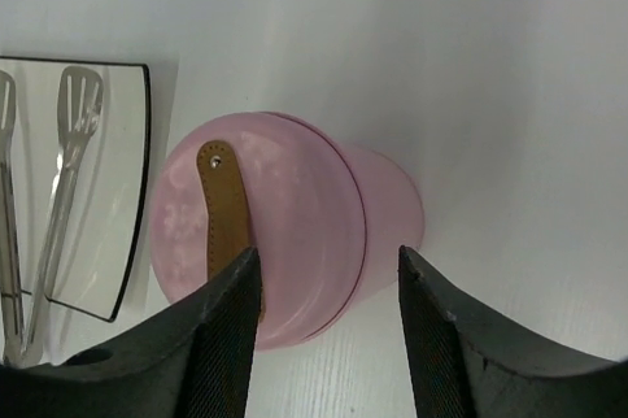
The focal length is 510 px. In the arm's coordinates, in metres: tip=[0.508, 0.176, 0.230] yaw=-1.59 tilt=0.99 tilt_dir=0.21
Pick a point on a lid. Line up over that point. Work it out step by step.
Lid: at (302, 194)
Spot straight below the gripper: (434, 244)
Offset right in the picture ≈ -0.029 m
Offset up in the picture ≈ 0.024 m
Picture right, in the arm's axes = (cos(yaw), sin(yaw)) = (cos(-1.59), sin(-1.59)) = (-0.019, -1.000)
Picture up, in the arm's axes = (-sin(yaw), cos(yaw)) = (1.000, -0.019)
Move = offset right × picture right + offset up × picture up = -0.029 × (-0.019, -1.000) + 0.024 × (1.000, -0.019) = (0.025, 0.029) m
New position = tip + move = (0.508, 0.176) + (0.025, 0.029) = (0.533, 0.205) m
Length of the move = √(0.025² + 0.029²) = 0.038 m
Already lined up (within 0.02 m)? 0.038 ≥ 0.02, so no
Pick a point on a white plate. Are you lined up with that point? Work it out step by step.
White plate: at (104, 226)
Spot straight below the gripper: (434, 244)
Offset right in the picture ≈ -0.283 m
Offset up in the picture ≈ 0.016 m
Picture right, in the arm's axes = (cos(yaw), sin(yaw)) = (cos(-1.59), sin(-1.59)) = (-0.019, -1.000)
Picture up, in the arm's axes = (-sin(yaw), cos(yaw)) = (1.000, -0.019)
Move = offset right × picture right + offset up × picture up = -0.283 × (-0.019, -1.000) + 0.016 × (1.000, -0.019) = (0.021, 0.283) m
New position = tip + move = (0.508, 0.176) + (0.021, 0.283) = (0.529, 0.459) m
Length of the move = √(0.021² + 0.283²) = 0.284 m
Lined up (within 0.02 m)? 0.284 ≥ 0.02, so no
